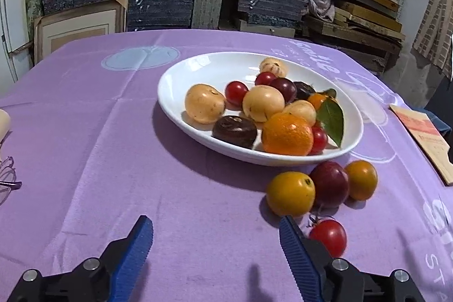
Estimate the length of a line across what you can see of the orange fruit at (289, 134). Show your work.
Physical span ≈ 4.6 cm
Opposite edges: (261, 132), (313, 136)
Span in pixels = sqrt((313 - 261)^2 + (136 - 132)^2) = 52 px
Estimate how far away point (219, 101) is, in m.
0.222
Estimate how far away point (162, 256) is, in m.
0.147
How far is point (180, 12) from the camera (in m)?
1.125
